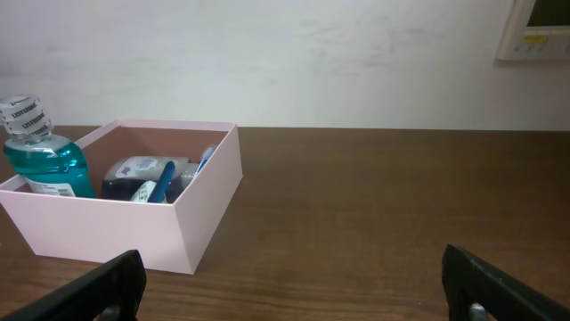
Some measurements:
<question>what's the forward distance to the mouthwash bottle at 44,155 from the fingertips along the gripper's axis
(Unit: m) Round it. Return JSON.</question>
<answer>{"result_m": 0.17}</answer>
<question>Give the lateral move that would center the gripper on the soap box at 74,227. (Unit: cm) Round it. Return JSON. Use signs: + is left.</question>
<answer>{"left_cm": 21}</answer>
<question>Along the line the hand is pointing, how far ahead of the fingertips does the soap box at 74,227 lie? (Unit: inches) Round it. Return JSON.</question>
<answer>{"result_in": 6}</answer>
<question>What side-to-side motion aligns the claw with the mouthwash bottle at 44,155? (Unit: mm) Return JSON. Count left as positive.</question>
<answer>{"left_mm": 218}</answer>
